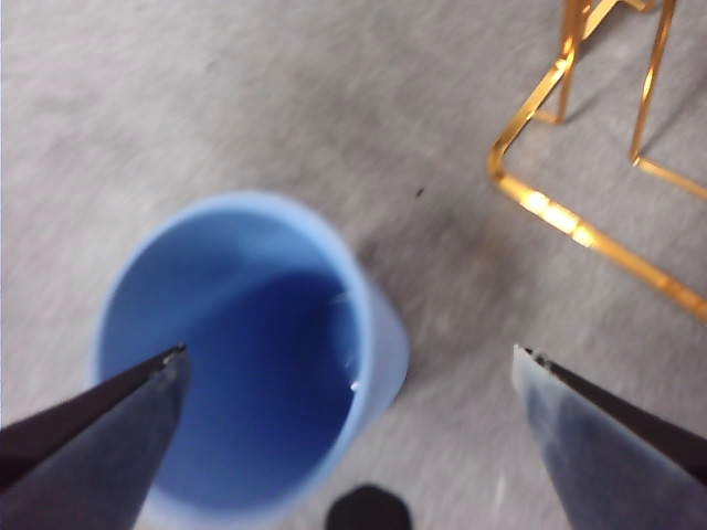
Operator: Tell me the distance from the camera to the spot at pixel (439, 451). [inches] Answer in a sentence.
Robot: Its depth is about 8.2 inches.
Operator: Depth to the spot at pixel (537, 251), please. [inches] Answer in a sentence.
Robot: Its depth is about 8.3 inches.
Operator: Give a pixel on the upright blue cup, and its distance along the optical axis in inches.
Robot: (238, 353), 7.5 inches
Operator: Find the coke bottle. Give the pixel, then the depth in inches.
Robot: This photo doesn't show any coke bottle.
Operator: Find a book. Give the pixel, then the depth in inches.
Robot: I'd need a view that shows the book, and this one doesn't.
